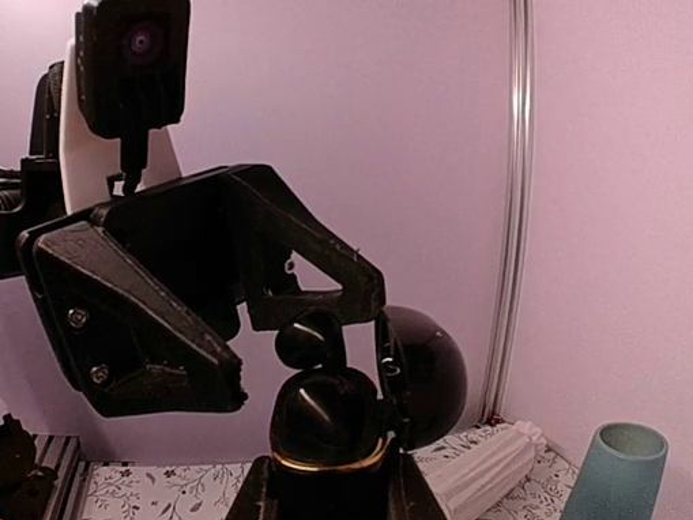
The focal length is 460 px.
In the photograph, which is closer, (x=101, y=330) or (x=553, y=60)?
(x=101, y=330)

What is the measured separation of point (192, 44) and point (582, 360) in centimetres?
73.9

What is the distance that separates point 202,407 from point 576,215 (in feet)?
2.244

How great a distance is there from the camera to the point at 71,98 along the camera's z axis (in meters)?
0.134

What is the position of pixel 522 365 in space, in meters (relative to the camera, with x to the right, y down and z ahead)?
(0.316, 0.191, 0.784)

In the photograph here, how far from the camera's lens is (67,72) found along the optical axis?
12.8 centimetres

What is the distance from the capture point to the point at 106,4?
0.366 feet

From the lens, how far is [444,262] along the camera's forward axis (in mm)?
760

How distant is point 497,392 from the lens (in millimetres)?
829

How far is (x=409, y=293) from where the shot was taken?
0.748 metres

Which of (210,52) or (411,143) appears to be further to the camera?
(411,143)

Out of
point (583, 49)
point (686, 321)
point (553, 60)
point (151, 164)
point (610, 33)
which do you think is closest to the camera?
point (151, 164)

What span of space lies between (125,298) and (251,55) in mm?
583

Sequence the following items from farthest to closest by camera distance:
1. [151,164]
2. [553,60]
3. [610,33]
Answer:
[553,60], [610,33], [151,164]

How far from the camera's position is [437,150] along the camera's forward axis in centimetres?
72.0

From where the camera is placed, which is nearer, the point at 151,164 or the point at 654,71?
the point at 151,164

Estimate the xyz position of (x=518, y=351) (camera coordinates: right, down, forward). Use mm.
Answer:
(311, 168, 796)

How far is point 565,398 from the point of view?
26.49 inches

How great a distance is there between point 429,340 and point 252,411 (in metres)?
0.666

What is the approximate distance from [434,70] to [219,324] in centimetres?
63.8

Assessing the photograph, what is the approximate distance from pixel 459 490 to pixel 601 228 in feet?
1.358

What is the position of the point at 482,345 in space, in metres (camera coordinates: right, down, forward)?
(0.249, 0.156, 0.818)

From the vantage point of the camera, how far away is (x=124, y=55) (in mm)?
123
